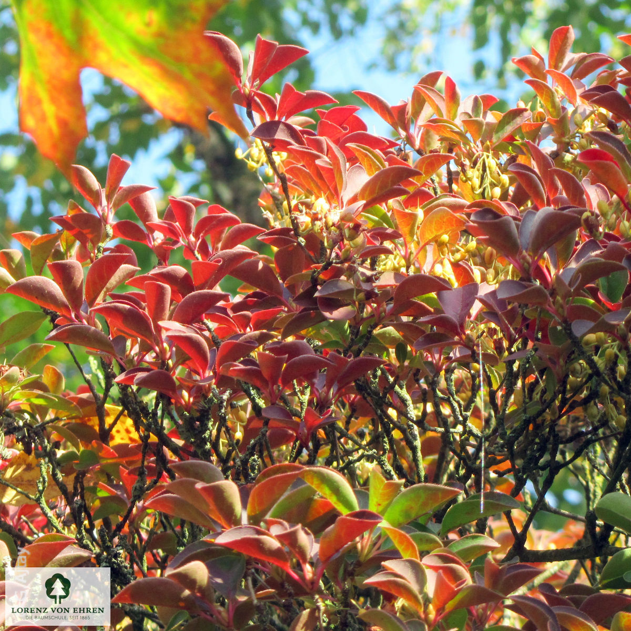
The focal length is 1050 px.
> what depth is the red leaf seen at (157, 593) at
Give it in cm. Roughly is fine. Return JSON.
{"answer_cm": 60}
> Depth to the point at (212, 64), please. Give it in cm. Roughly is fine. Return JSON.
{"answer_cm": 53}
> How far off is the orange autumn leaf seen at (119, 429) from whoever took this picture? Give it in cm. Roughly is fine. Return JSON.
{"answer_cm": 91}
